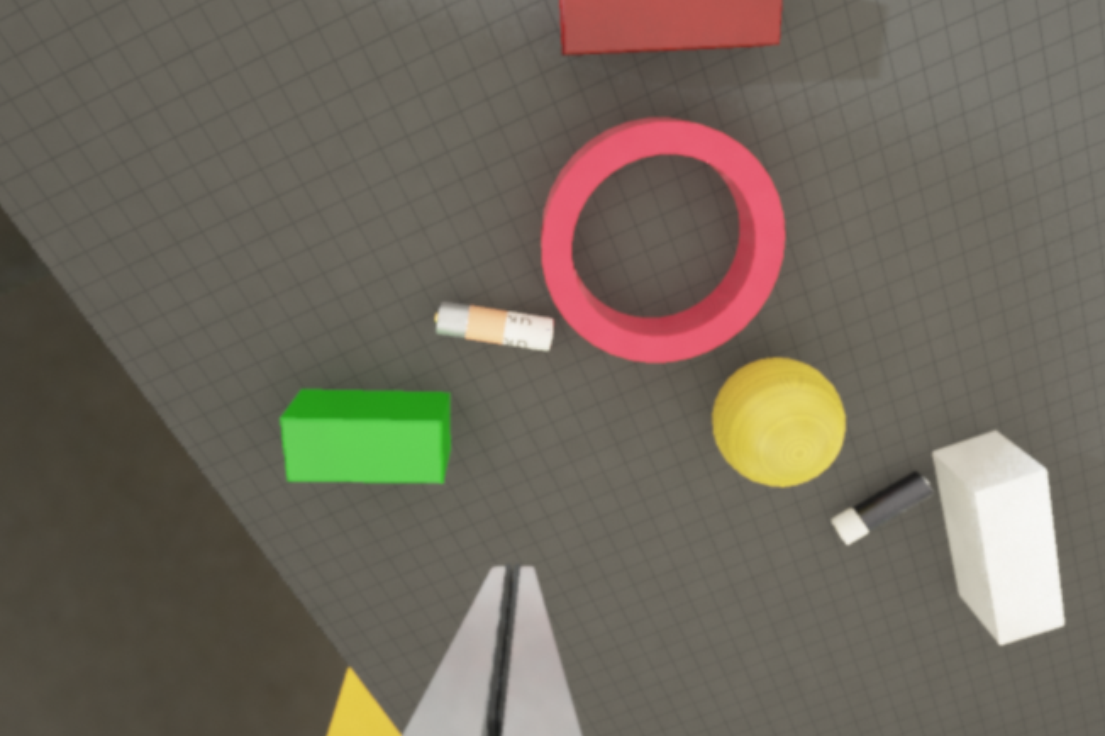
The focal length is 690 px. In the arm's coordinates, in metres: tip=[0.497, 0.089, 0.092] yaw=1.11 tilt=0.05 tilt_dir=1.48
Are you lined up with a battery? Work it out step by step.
Battery: pixel (494, 326)
Where the gripper would land: (524, 324)
Gap right in the picture ≈ -0.013 m
Gap up in the picture ≈ 0.000 m
Picture right, in the arm's axes = (cos(yaw), sin(yaw)) = (cos(1.11), sin(1.11)) = (0.445, 0.896)
Picture up, in the arm's axes = (-sin(yaw), cos(yaw)) = (-0.896, 0.445)
Move = gap right × picture right + gap up × picture up = -0.013 × (0.445, 0.896) + 0.000 × (-0.896, 0.445) = (-0.006, -0.012) m
New position = tip + move = (0.497, 0.089) + (-0.006, -0.012) = (0.491, 0.077) m
Distance to move = √((-0.006)² + (-0.012)²) = 0.013 m
Lined up (within 0.02 m)? 0.013 < 0.02, so yes
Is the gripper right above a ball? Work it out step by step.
Ball: pixel (778, 421)
Where the gripper would land: (524, 324)
Gap right in the picture ≈ 0.103 m
Gap up in the picture ≈ -0.029 m
Picture right, in the arm's axes = (cos(yaw), sin(yaw)) = (cos(1.11), sin(1.11)) = (0.445, 0.896)
Picture up, in the arm's axes = (-sin(yaw), cos(yaw)) = (-0.896, 0.445)
Move = gap right × picture right + gap up × picture up = 0.103 × (0.445, 0.896) + (-0.029) × (-0.896, 0.445) = (0.072, 0.079) m
New position = tip + move = (0.497, 0.089) + (0.072, 0.079) = (0.569, 0.168) m
Distance to move = √(0.072² + 0.079²) = 0.107 m
Lined up (within 0.02 m)? 0.107 ≥ 0.02, so no
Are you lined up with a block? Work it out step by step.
Block: pixel (366, 436)
Where the gripper would land: (524, 324)
Gap right in the picture ≈ -0.069 m
Gap up in the picture ≈ -0.044 m
Picture right, in the arm's axes = (cos(yaw), sin(yaw)) = (cos(1.11), sin(1.11)) = (0.445, 0.896)
Picture up, in the arm's axes = (-sin(yaw), cos(yaw)) = (-0.896, 0.445)
Move = gap right × picture right + gap up × picture up = -0.069 × (0.445, 0.896) + (-0.044) × (-0.896, 0.445) = (0.009, -0.081) m
New position = tip + move = (0.497, 0.089) + (0.009, -0.081) = (0.506, 0.008) m
Distance to move = √(0.009² + (-0.081)²) = 0.081 m
Lined up (within 0.02 m)? 0.081 ≥ 0.02, so no
